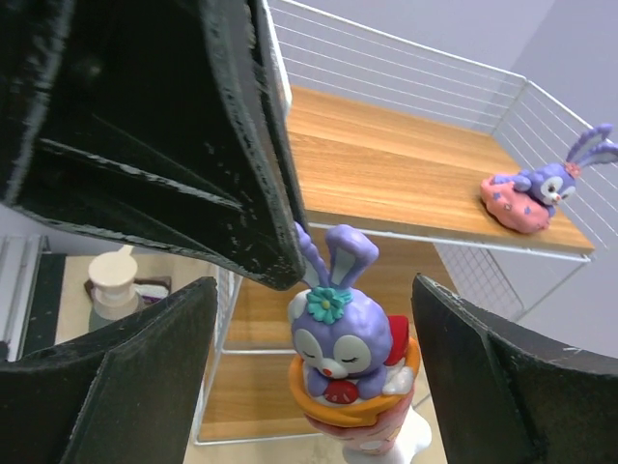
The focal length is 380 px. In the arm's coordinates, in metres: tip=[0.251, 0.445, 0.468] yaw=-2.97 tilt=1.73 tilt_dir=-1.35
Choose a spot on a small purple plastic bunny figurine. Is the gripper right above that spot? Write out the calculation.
Small purple plastic bunny figurine: pixel (342, 337)
Spot straight below the gripper: (291, 329)
Error right in the picture ≈ 0.007 m
Error up in the picture ≈ -0.029 m
Picture right, in the arm's axes = (cos(yaw), sin(yaw)) = (cos(-2.97), sin(-2.97)) = (-0.985, -0.171)
Picture up, in the arm's axes = (-sin(yaw), cos(yaw)) = (0.171, -0.985)
Move = error right × picture right + error up × picture up = 0.007 × (-0.985, -0.171) + (-0.029) × (0.171, -0.985) = (-0.012, 0.027) m
Goal = tip + move = (0.251, 0.445) + (-0.012, 0.027) = (0.239, 0.472) m
Distance to move = √((-0.012)² + 0.027²) = 0.030 m
Lined up (within 0.02 m)? 0.030 ≥ 0.02, so no
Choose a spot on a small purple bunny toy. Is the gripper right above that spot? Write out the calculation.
Small purple bunny toy: pixel (547, 184)
Spot straight below the gripper: (291, 329)
Error right in the picture ≈ 0.170 m
Error up in the picture ≈ 0.129 m
Picture right, in the arm's axes = (cos(yaw), sin(yaw)) = (cos(-2.97), sin(-2.97)) = (-0.985, -0.171)
Picture up, in the arm's axes = (-sin(yaw), cos(yaw)) = (0.171, -0.985)
Move = error right × picture right + error up × picture up = 0.170 × (-0.985, -0.171) + 0.129 × (0.171, -0.985) = (-0.145, -0.156) m
Goal = tip + move = (0.251, 0.445) + (-0.145, -0.156) = (0.106, 0.289) m
Distance to move = √((-0.145)² + (-0.156)²) = 0.213 m
Lined up (within 0.02 m)? 0.213 ≥ 0.02, so no
